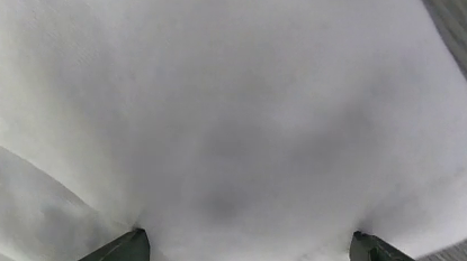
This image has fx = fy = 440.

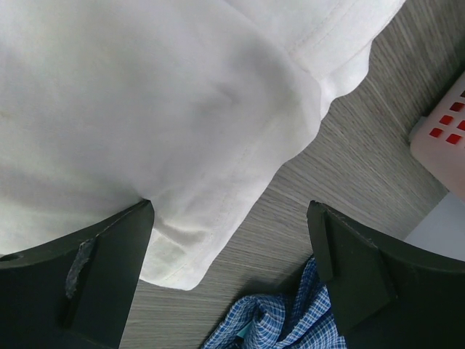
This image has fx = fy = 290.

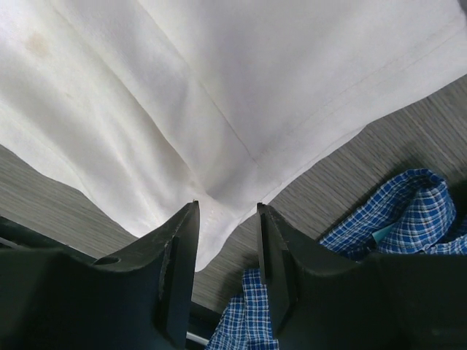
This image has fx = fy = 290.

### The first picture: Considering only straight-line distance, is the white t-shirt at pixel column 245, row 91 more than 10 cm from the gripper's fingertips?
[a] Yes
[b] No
[b] No

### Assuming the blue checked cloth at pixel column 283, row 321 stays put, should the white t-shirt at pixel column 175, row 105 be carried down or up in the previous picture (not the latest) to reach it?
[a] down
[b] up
[a] down

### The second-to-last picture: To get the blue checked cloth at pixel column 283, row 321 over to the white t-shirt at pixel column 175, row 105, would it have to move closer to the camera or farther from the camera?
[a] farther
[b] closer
[b] closer

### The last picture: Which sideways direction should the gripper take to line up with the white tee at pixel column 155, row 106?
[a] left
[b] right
[a] left

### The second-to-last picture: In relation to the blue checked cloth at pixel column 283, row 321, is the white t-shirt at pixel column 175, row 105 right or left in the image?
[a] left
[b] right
[a] left

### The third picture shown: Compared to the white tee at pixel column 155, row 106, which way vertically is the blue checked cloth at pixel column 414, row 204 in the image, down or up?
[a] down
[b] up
[a] down

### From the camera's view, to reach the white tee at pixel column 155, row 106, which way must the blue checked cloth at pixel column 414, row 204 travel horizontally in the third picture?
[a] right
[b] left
[b] left

